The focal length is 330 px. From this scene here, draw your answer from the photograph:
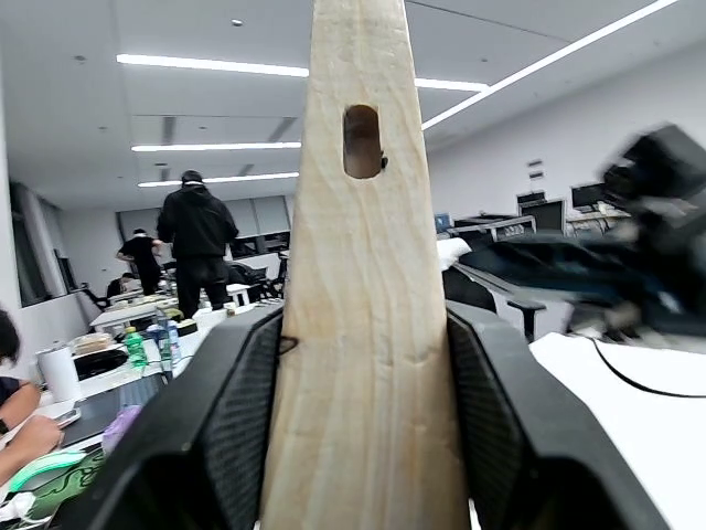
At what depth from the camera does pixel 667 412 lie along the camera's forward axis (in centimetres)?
49.5

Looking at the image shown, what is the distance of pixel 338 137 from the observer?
0.316 ft

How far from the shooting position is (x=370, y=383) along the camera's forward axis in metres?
0.07

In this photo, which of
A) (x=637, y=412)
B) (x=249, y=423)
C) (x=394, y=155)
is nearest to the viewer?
(x=249, y=423)

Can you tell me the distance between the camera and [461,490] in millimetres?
67

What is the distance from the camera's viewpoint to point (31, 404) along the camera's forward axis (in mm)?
931

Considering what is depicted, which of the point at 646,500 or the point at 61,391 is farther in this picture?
the point at 61,391

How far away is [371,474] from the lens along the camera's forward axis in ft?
0.22

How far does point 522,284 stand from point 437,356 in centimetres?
11.8

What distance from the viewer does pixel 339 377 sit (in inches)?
2.96

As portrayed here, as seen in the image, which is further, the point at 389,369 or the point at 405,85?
the point at 405,85

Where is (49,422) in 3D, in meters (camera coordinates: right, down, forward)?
(-0.715, 0.306, 0.760)

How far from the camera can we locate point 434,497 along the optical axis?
2.62 inches

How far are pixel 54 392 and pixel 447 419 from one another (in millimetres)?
1400

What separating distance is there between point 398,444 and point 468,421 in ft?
0.05

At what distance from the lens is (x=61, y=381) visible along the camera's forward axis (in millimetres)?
1044

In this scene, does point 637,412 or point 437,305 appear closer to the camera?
point 437,305

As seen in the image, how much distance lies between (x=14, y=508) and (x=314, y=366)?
0.79 metres

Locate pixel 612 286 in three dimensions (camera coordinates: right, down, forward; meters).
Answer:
(0.124, -0.001, 0.164)

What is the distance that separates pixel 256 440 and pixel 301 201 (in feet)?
0.19

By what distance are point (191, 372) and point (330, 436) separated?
0.101 feet

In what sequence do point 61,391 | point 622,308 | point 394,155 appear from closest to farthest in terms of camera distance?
point 394,155
point 622,308
point 61,391

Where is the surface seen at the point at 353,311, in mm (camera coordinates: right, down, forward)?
(-2, 6, 81)
